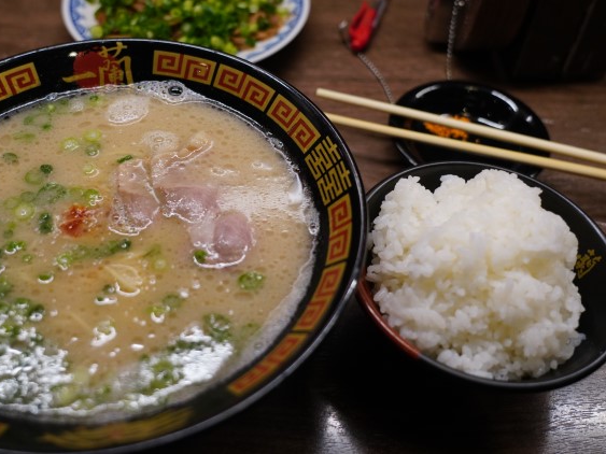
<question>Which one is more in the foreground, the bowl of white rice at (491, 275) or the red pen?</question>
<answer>the bowl of white rice</answer>
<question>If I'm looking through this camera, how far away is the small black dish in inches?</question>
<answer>20.2 in</answer>
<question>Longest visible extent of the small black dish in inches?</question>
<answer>3.3 in</answer>
